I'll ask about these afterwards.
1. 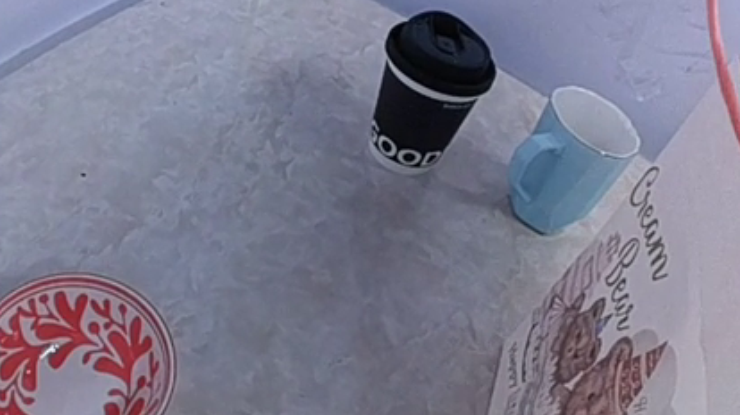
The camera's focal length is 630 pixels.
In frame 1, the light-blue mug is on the right.
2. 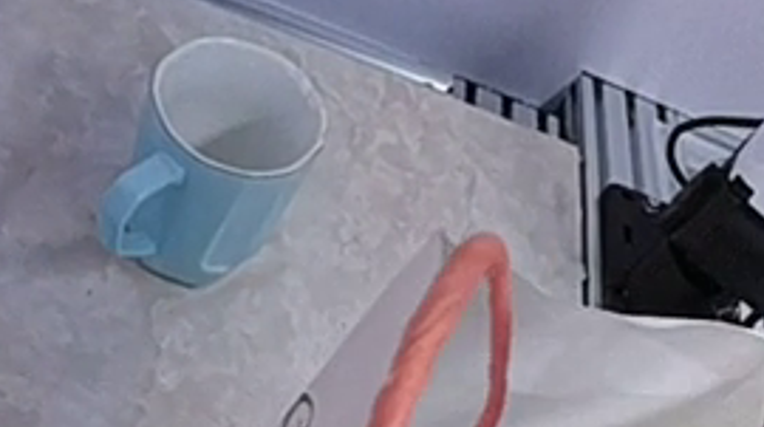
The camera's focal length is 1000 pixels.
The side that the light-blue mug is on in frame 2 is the left.
